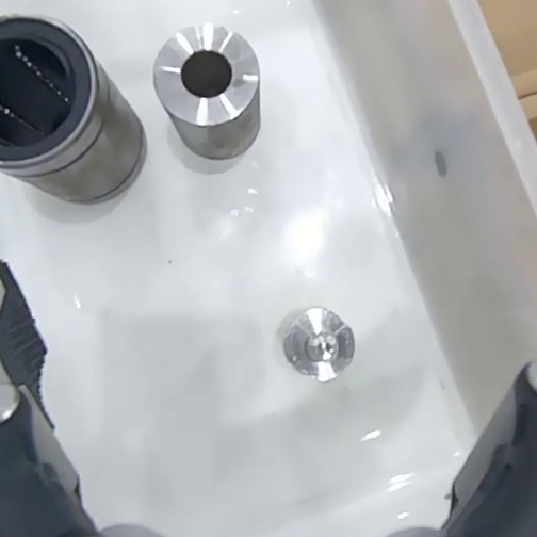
0.075m of clearance, enough for the small stud? (Y/N)
Y
Find the depth of the small stud.
0.226m
Judging from the image, how far is the sleeve at (x=209, y=101) from the bearing at (x=39, y=112)?
0.070m
